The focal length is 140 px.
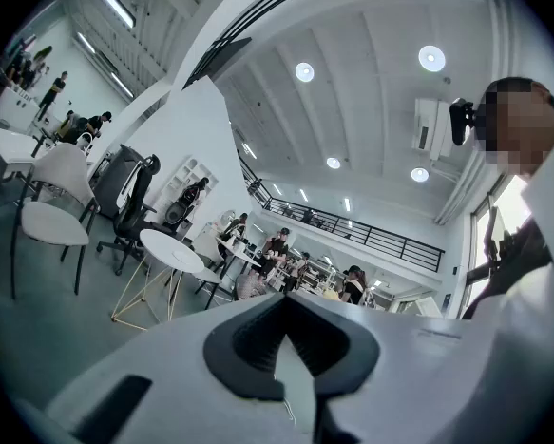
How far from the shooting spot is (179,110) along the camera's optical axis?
2.386 meters

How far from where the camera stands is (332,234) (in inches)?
183.02

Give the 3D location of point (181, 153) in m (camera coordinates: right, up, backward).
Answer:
(-2.138, 1.540, -2.748)

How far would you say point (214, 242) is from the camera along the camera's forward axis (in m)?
1.724

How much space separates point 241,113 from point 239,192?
4574 millimetres

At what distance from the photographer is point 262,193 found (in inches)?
290.16

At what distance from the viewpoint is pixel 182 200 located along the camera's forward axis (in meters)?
2.318

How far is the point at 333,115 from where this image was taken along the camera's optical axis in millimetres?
4214

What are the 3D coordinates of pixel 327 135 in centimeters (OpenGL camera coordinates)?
(195.7, 342.7, -500.6)

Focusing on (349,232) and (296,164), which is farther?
(296,164)

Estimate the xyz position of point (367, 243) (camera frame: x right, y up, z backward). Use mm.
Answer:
(3036, -733, -4324)

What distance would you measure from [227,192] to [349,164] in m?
5.004

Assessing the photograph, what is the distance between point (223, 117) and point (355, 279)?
14.136 ft

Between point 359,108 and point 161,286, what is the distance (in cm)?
621.7

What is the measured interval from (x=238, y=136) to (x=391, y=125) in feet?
23.066

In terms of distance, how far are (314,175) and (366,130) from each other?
3.068 m

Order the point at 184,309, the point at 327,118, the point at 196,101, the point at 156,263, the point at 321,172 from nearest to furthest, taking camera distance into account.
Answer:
1. the point at 184,309
2. the point at 156,263
3. the point at 196,101
4. the point at 327,118
5. the point at 321,172

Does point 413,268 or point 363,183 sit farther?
point 363,183

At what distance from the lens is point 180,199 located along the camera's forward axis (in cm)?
229.0

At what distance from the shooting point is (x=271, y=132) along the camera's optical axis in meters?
6.193

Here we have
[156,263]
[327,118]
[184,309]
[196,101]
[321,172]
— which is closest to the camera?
[184,309]

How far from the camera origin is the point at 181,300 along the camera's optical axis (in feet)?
4.331

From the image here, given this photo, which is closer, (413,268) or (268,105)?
(413,268)
